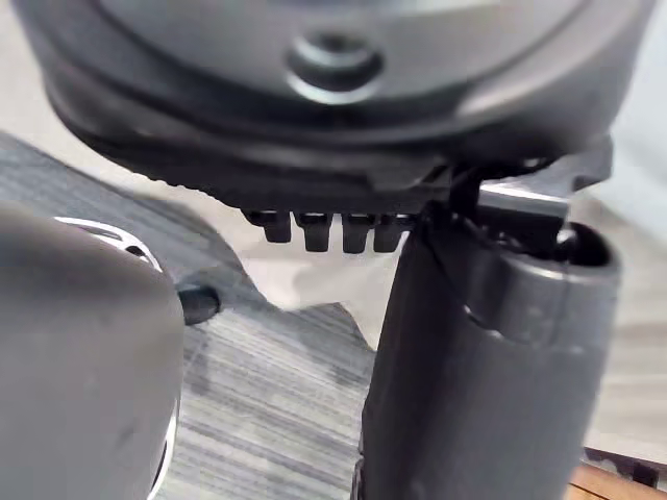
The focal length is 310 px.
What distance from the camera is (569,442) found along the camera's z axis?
2.04 inches

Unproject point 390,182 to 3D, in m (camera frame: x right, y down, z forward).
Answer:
(0.009, -0.018, 0.064)

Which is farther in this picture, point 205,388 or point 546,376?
point 205,388

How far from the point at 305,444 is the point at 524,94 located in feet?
2.07

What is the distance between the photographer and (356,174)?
0.06 meters

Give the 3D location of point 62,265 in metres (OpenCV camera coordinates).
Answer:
(-0.139, -0.002, 0.149)

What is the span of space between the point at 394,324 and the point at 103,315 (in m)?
0.17

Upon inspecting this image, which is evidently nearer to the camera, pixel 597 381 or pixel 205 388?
pixel 597 381

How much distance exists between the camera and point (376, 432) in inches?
2.73

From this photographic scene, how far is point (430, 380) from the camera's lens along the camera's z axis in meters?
0.06

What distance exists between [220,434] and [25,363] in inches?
18.93

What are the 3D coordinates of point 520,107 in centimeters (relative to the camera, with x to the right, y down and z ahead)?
(2.7, -2.5, 4.8)

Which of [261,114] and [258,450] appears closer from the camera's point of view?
[261,114]

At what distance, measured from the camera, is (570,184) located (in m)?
0.05

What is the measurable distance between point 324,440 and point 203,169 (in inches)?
24.07

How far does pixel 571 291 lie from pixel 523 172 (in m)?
0.02

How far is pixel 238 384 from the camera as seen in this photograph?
0.54 m

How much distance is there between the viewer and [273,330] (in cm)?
56.3

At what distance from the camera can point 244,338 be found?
21.52 inches

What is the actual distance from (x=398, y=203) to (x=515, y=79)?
33 mm

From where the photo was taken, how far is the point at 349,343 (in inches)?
23.65
